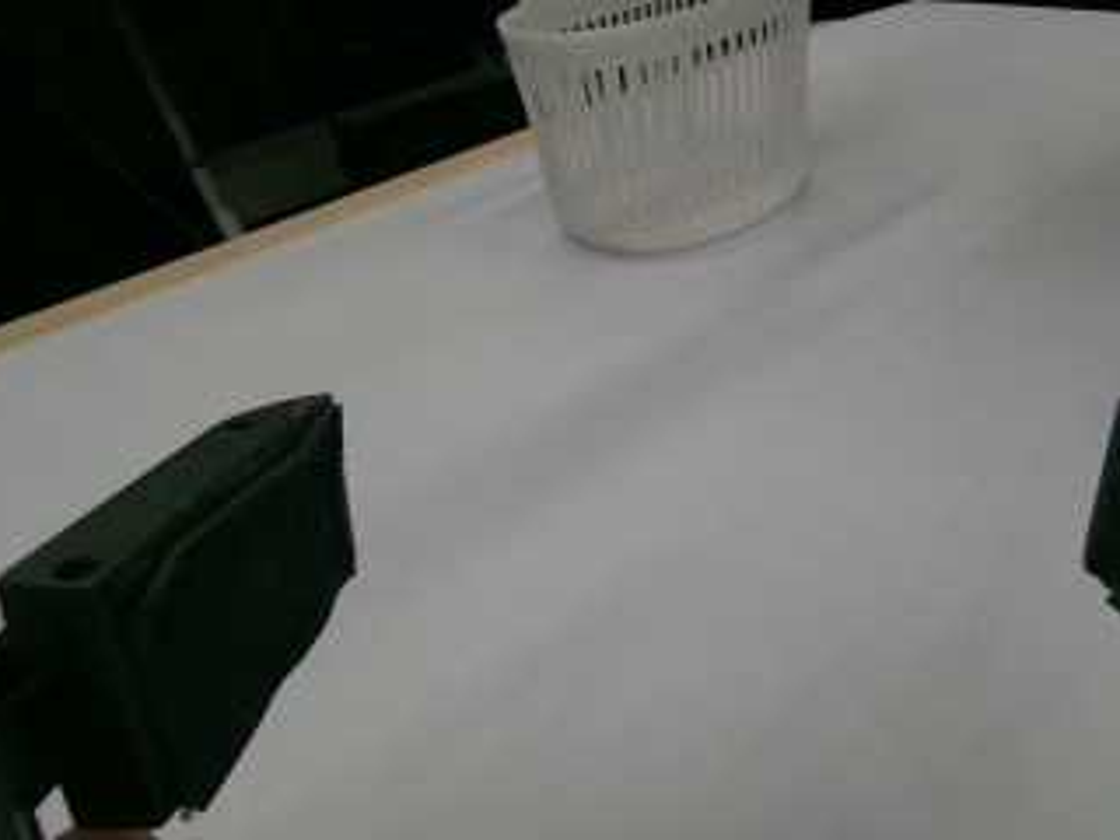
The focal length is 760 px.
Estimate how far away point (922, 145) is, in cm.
39.9
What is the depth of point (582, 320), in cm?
30.3
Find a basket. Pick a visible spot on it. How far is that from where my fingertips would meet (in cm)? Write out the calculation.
Where the fingertips would meet: at (733, 434), depth ~ 11.2 cm
Basket: at (656, 78), depth ~ 29.2 cm
Forward = object depth - fingertip depth = 29.2 - 11.2 = 18.0 cm
Right of the fingertips ~ -1.3 cm
Down from the fingertips ~ -13.4 cm
Total distance = sqrt(forward**2 + right**2 + down**2) = sqrt(18.0**2 + (-1.3)**2 + (-13.4)**2) = 22.5 cm
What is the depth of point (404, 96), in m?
1.471
